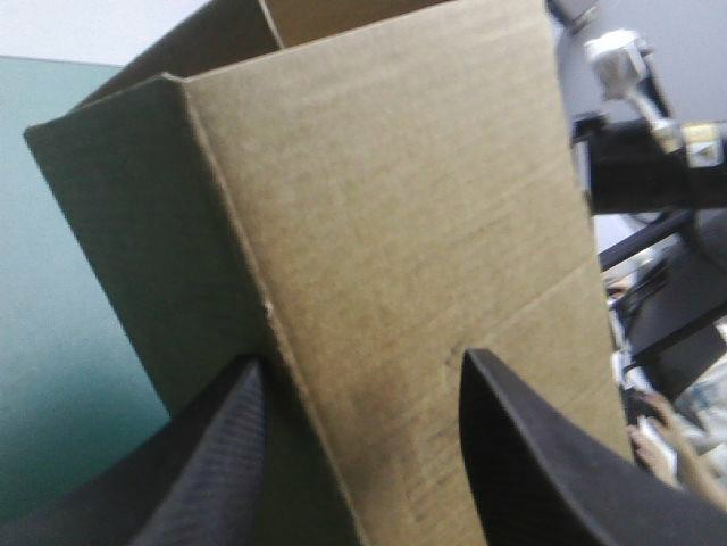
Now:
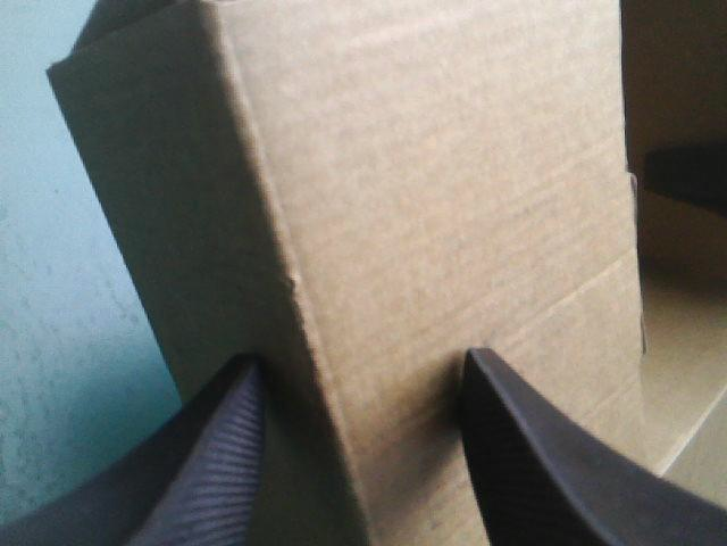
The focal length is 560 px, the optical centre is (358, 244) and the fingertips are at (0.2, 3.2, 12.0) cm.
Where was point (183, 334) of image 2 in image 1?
[170, 363]
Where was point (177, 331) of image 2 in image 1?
[165, 360]
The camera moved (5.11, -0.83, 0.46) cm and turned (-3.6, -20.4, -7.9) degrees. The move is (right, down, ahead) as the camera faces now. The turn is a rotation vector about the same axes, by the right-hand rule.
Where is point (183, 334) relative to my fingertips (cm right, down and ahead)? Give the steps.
Match in image 1: (170, 363)
Lens distortion: small
Corrected for the turn = (170, 363) rotated by (3.6, 20.4, 7.9) degrees = (365, 309)
Disparity in x = 365 − 183 = 182 px
Pixels from centre = 365 − 358 = 7 px
Depth = (focal length × move right − pixels from centre × move ahead) ÷ disparity = (560 × 5.11 − 7 × 0.46) ÷ 182 = (2861.6 − 3.22) ÷ 182 = 2858.38 ÷ 182 = 15.7 cm
Right of the camera = (x − centre x) × depth ÷ focal length = (183 − 358) × 15.7 ÷ 560 = -4.9 cm
Down from the camera = (y − centre y) × depth ÷ focal length = (334 − 244) × 15.7 ÷ 560 = 2.5 cm
From the fingertips = (right, down, depth) − fingertips = (-4.9, 2.5, 15.7) − (0.2, 3.2, 12.0) = (-5.1, -0.7, 3.7) cm
Between the fingers? no
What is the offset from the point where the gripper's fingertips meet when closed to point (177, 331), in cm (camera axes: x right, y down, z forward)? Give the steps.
Match in image 1: (165, 360)
Lens distortion: small
Corrected for the turn = (165, 360) rotated by (3.6, 20.4, 7.9) degrees = (361, 305)
Disparity in x = 361 − 177 = 184 px
Pixels from centre = 361 − 358 = 3 px
Depth = (focal length × move right − pixels from centre × move ahead) ÷ disparity = (560 × 5.11 − 3 × 0.46) ÷ 184 = (2861.6 − 1.38) ÷ 184 = 2860.22 ÷ 184 = 15.5 cm
Right of the camera = (x − centre x) × depth ÷ focal length = (177 − 358) × 15.5 ÷ 560 = -5.0 cm
Down from the camera = (y − centre y) × depth ÷ focal length = (331 − 244) × 15.5 ÷ 560 = 2.4 cm
From the fingertips = (right, down, depth) − fingertips = (-5.0, 2.4, 15.5) − (0.2, 3.2, 12.0) = (-5.2, -0.8, 3.5) cm
Between the fingers? no
